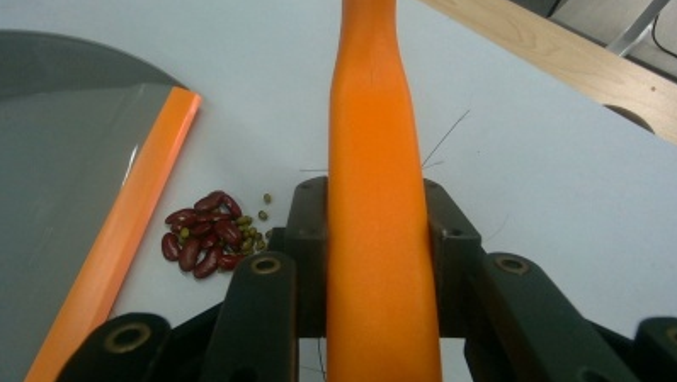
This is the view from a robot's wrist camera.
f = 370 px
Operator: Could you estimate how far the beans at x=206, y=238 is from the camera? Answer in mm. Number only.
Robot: 176
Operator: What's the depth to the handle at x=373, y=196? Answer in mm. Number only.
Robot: 87
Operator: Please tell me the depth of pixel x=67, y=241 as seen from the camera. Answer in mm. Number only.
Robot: 178
